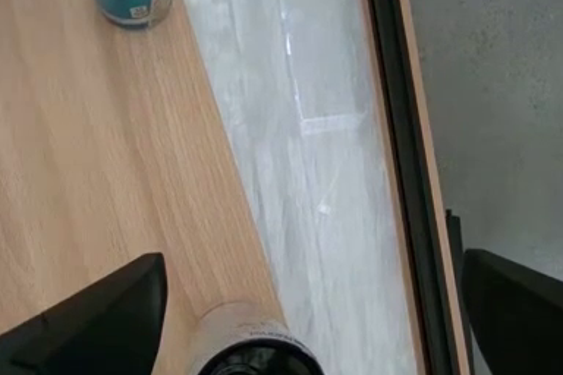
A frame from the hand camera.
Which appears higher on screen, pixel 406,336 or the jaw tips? the jaw tips
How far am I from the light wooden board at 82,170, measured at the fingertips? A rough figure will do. 254 mm
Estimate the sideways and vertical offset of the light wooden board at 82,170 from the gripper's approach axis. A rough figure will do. left by 134 mm, then down by 38 mm
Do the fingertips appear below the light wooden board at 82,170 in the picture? yes
